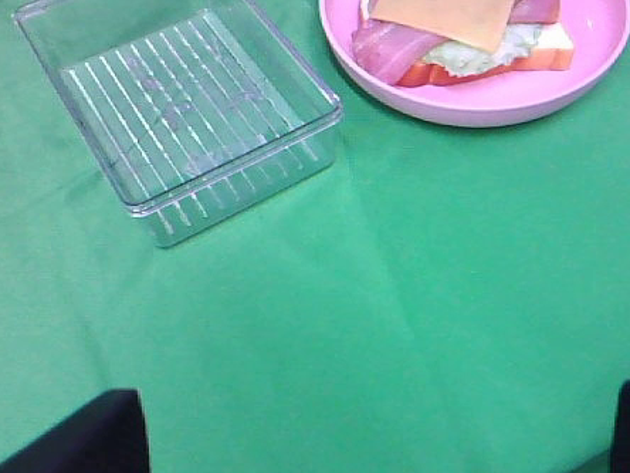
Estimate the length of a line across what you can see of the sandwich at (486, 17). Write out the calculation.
Actual size ~ 13.3 cm
Opposite edges: (359, 17), (558, 17)
Size in pixels = 558 - 359 = 199 px
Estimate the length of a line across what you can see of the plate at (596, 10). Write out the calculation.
Actual size ~ 19.9 cm
Opposite edges: (325, 33), (627, 33)
Size in pixels = 627 - 325 = 302 px
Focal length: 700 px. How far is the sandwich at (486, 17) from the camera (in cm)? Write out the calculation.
Depth = focal length * actual size / size in pixels = 700 * 13.3 / 199 = 46.8 cm
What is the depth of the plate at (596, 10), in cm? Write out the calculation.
Depth = focal length * actual size / size in pixels = 700 * 19.9 / 302 = 46.1 cm
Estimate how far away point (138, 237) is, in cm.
41.4
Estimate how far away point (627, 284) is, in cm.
39.8
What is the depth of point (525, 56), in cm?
46.3
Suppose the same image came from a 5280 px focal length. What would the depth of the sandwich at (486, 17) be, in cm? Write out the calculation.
Depth = focal length * actual size / size in pixels = 5280 * 13.3 / 199 = 352.9 cm
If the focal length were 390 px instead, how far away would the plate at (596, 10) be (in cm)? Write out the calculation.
Depth = focal length * actual size / size in pixels = 390 * 19.9 / 302 = 25.7 cm
